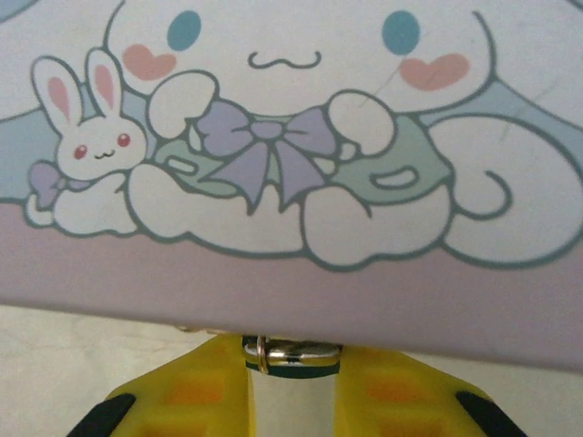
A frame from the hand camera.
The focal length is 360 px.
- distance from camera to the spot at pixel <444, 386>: 6.5 cm
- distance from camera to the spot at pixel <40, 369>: 13.3 cm
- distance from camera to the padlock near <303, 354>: 7.6 cm
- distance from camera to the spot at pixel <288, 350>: 7.8 cm
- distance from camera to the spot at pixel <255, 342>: 7.8 cm
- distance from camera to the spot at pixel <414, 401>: 6.0 cm
